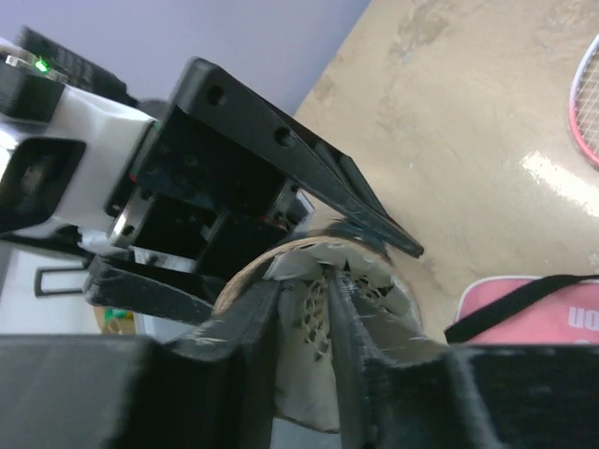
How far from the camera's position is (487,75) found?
42.8cm

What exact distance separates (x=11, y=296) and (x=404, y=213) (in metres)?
2.72

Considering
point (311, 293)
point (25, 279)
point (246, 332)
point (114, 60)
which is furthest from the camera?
point (25, 279)

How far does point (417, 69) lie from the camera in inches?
19.84

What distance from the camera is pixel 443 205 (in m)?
0.43

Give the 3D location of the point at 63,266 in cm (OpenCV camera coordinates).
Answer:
(-125.3, 18.5, 187.2)

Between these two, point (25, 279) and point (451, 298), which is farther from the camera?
point (25, 279)

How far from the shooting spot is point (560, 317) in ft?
0.94

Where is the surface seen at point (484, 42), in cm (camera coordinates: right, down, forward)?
(21.5, -22.8, 44.2)

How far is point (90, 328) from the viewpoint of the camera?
2477mm

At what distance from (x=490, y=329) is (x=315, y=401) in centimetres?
24.3

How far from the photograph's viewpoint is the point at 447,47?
47.7cm

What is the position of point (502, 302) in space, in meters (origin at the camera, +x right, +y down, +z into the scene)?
(0.166, 0.061, 0.310)

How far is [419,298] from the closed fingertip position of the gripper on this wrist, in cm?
30.8

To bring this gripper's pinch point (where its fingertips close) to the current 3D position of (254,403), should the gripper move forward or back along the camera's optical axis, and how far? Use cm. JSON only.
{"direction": "back", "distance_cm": 6.7}

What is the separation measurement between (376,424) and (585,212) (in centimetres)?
36.0

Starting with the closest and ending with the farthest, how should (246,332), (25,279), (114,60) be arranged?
(246,332) → (114,60) → (25,279)

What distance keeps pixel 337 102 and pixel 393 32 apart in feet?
0.43

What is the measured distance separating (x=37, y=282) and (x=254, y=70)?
171.9 cm

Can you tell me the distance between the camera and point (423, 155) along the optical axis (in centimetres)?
46.4

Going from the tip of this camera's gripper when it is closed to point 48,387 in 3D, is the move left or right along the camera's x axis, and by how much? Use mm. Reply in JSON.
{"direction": "left", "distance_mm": 21}

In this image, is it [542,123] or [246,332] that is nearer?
[246,332]

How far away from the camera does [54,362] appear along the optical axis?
32 mm

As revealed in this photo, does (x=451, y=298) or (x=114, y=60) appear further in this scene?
(x=114, y=60)

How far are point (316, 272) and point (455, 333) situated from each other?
0.24m

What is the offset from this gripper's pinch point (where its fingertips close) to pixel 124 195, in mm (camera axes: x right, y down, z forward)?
(-78, -33, 10)

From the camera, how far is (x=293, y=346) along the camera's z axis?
0.13 metres
